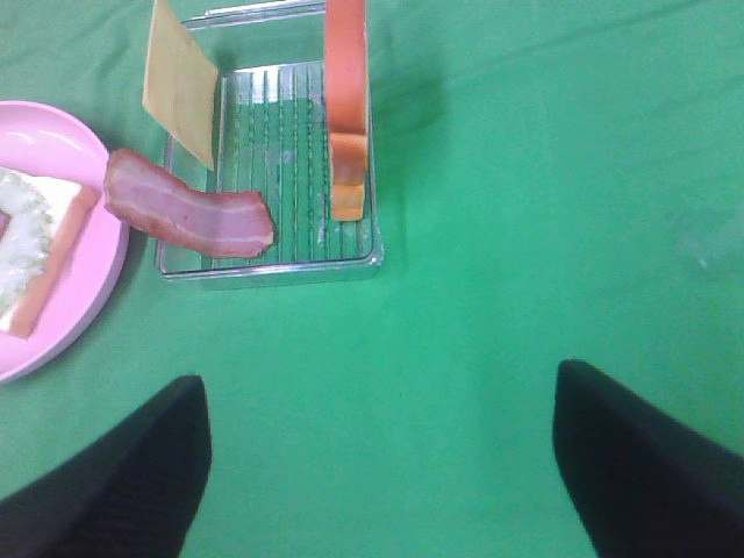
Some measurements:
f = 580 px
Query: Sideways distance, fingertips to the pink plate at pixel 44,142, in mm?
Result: About 232 mm left.
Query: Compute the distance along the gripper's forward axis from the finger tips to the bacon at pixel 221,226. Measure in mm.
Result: Approx. 265 mm.
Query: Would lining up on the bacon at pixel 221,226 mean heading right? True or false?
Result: False.
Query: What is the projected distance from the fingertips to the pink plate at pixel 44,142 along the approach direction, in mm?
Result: It's 335 mm.
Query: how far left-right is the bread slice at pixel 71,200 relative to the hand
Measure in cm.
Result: About 19.7 cm left, I think.
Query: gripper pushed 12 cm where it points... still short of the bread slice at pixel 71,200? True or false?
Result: True.
